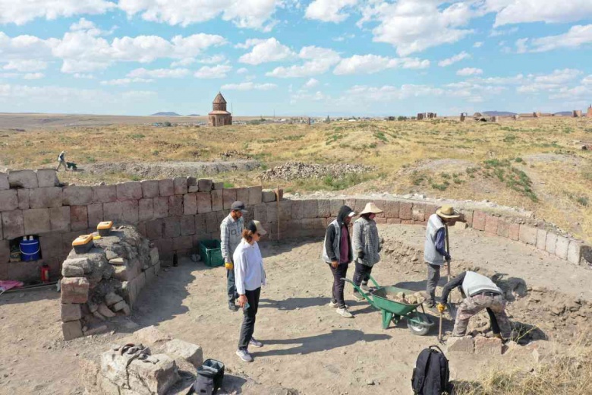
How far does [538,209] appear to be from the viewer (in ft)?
52.5

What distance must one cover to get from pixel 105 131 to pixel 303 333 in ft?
194

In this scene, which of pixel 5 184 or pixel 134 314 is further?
pixel 5 184

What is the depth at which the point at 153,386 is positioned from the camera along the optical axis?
4.45m

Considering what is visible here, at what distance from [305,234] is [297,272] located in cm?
274

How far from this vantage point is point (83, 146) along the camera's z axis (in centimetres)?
3997

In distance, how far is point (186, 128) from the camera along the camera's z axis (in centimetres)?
6328

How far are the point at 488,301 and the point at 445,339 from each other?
126 centimetres

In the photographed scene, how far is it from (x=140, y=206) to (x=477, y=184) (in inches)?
542

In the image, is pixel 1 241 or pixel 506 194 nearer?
pixel 1 241

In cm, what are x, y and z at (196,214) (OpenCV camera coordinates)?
(-277, 47, 1150)

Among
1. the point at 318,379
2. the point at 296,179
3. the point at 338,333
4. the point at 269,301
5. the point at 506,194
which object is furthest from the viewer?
the point at 296,179

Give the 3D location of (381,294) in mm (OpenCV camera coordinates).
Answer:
(1547, 1753, 7496)

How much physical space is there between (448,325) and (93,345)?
612 centimetres

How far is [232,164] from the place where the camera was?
3044cm

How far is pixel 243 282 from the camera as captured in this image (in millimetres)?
5809

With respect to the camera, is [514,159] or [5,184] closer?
[5,184]

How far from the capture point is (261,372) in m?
5.96

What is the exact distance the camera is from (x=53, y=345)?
6.90m

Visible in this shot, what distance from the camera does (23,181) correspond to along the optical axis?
373 inches

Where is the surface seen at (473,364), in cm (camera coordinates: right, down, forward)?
(250, 235, 581)

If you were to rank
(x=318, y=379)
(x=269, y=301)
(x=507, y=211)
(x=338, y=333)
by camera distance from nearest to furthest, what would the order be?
1. (x=318, y=379)
2. (x=338, y=333)
3. (x=269, y=301)
4. (x=507, y=211)

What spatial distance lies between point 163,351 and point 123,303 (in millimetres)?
2891
